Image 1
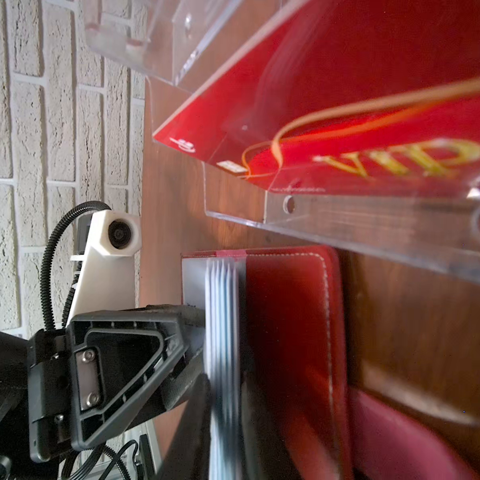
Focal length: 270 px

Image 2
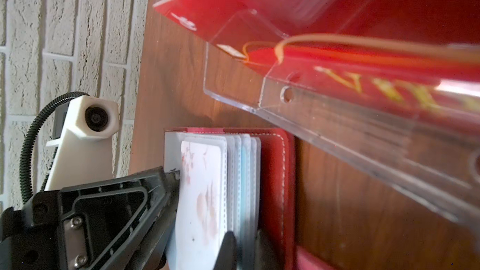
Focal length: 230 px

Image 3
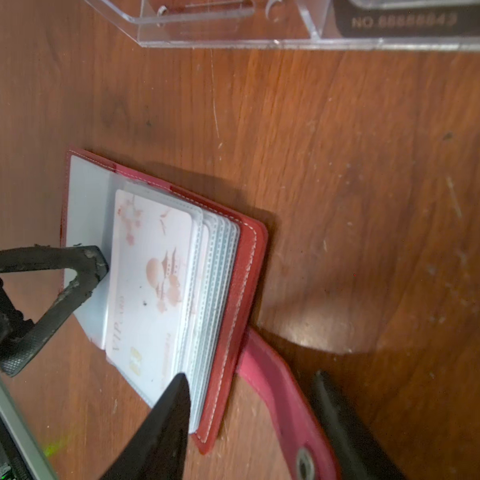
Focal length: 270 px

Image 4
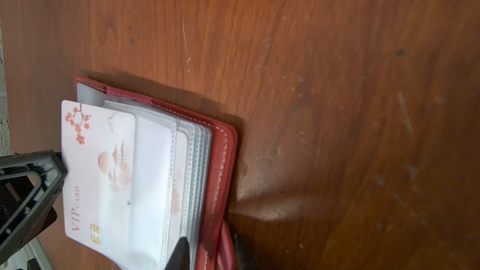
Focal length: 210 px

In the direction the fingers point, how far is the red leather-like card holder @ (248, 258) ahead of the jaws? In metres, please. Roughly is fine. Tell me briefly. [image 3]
The red leather-like card holder @ (248, 258) is 0.03 m ahead.
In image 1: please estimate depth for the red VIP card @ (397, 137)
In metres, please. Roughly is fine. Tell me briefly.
0.05 m from the camera.
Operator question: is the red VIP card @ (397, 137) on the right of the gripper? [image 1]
Yes.
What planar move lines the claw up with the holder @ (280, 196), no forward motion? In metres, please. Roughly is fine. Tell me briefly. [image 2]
About 0.01 m right and 0.02 m up.
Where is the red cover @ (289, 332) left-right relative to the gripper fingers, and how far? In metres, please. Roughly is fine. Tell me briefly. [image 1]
Best guess: 0.02 m right.
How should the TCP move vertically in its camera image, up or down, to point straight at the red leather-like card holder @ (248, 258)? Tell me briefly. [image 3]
Up, in the camera frame.
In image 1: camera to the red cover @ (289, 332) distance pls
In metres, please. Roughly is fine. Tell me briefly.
Maybe 0.09 m.
